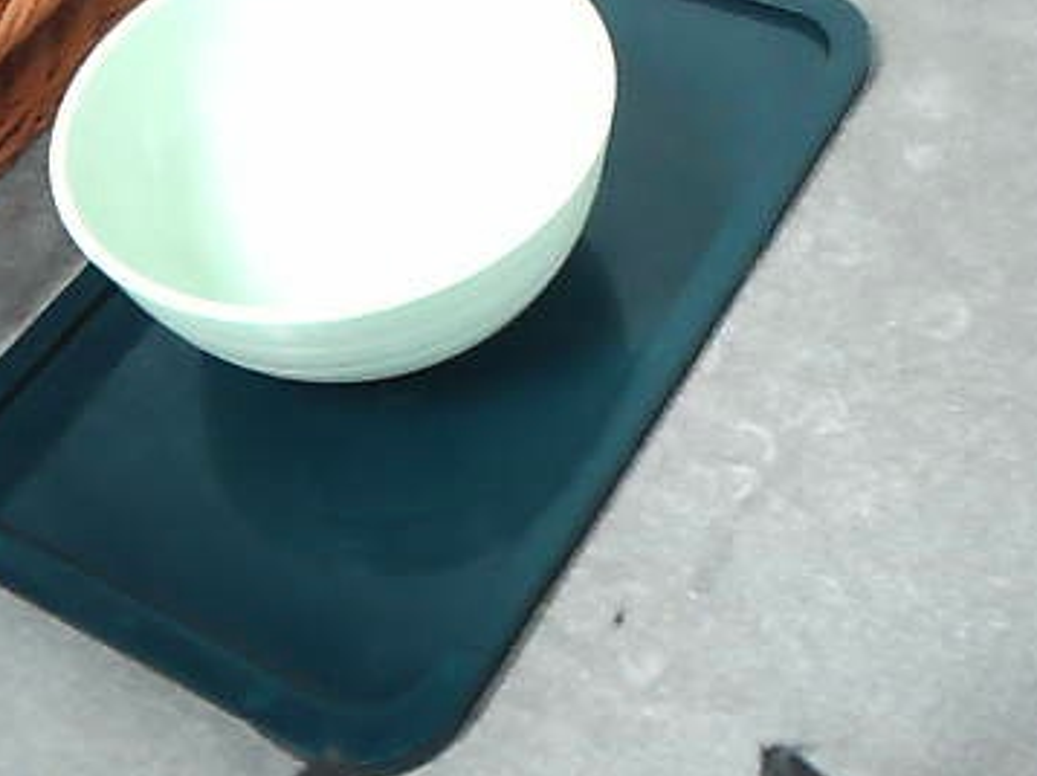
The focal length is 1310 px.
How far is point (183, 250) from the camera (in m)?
0.324
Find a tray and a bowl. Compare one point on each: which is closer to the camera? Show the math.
Tray: at (328, 557), depth: about 31.2 cm
Bowl: at (328, 152), depth: about 35.3 cm
Compare the depths: 31.2 < 35.3
Closer: tray
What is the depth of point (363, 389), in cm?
33.8
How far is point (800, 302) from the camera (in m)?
0.342
